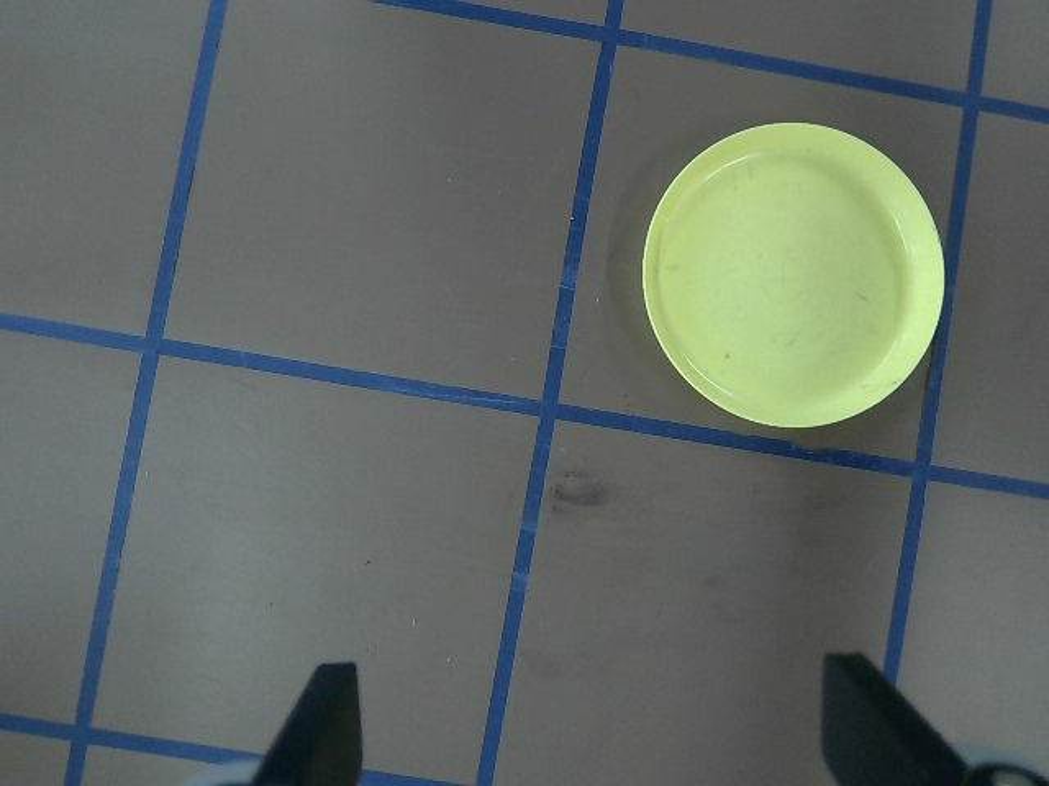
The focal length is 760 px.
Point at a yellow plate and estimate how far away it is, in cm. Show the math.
Position in the image: (795, 277)
Endpoints: (793, 123), (793, 428)
Span in the image = 428 − 123 = 305 px
Real span ≈ 18.5 cm
Depth = focal length × real span ÷ span in the image = 760 × 18.5 ÷ 305 = 46.1 cm
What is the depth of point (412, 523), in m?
0.463
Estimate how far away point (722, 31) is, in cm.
47.6
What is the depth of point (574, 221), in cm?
47.0
